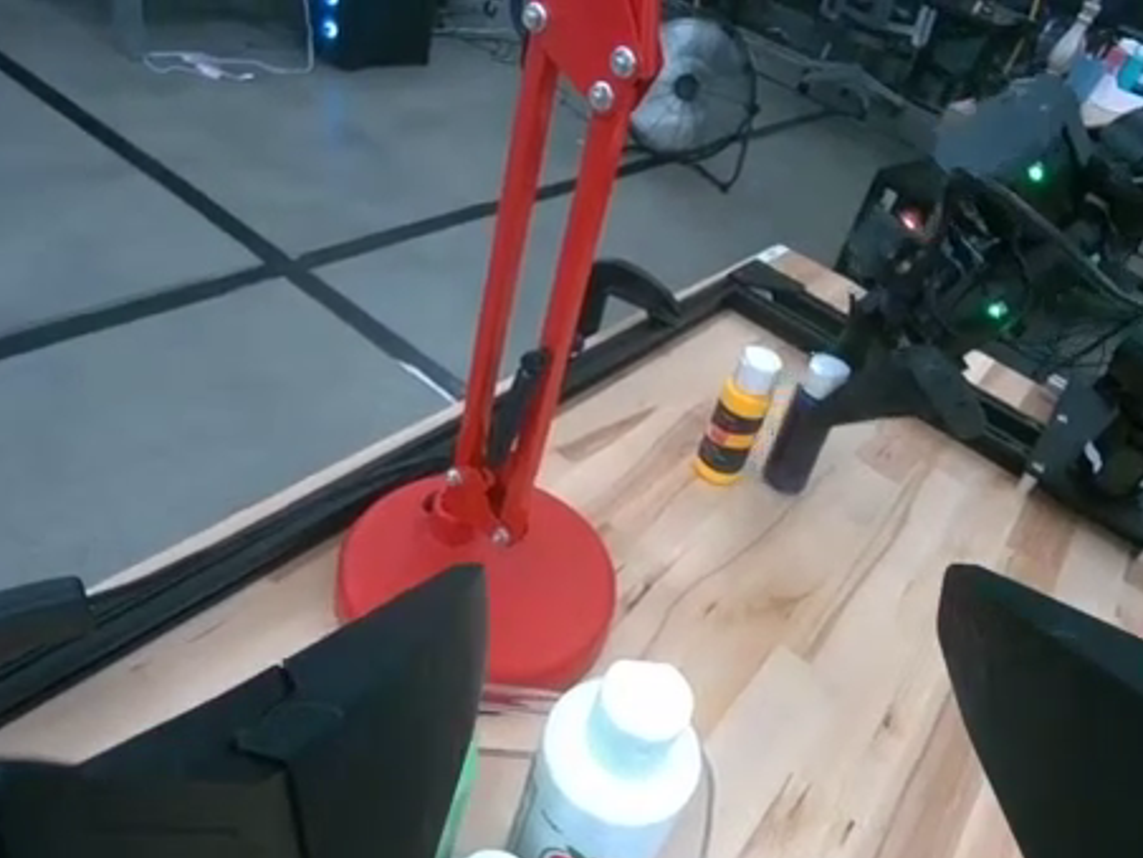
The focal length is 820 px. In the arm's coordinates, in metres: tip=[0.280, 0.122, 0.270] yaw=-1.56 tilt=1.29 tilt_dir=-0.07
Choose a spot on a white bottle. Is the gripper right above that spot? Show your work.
White bottle: pixel (615, 773)
Spot straight below the gripper: below the picture
Error right in the picture ≈ 0.012 m
Error up in the picture ≈ 0.057 m
Picture right, in the arm's axes = (cos(yaw), sin(yaw)) = (cos(-1.56), sin(-1.56)) = (0.011, -1.000)
Picture up, in the arm's axes = (-sin(yaw), cos(yaw)) = (1.000, 0.011)
Move = error right × picture right + error up × picture up = 0.012 × (0.011, -1.000) + 0.057 × (1.000, 0.011) = (0.057, -0.011) m
Goal = tip + move = (0.280, 0.122) + (0.057, -0.011) = (0.337, 0.111) m
Length of the move = √(0.057² + (-0.011)²) = 0.058 m
Lined up (within 0.02 m)? 0.058 ≥ 0.02, so no
